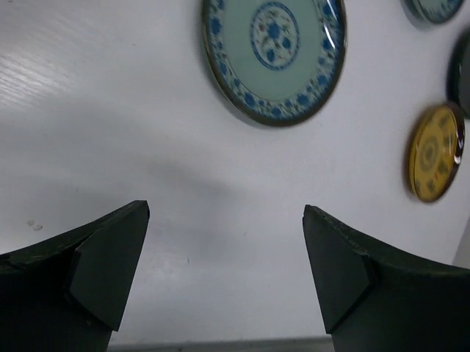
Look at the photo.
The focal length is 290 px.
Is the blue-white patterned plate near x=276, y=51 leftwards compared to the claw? Nope.
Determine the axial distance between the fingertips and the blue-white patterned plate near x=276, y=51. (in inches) 6.2
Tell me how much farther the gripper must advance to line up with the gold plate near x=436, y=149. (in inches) 9.1
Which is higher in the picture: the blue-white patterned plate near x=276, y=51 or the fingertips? The blue-white patterned plate near x=276, y=51.
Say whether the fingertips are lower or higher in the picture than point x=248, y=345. Higher.
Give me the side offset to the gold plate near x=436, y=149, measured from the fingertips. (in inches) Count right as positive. 12.2
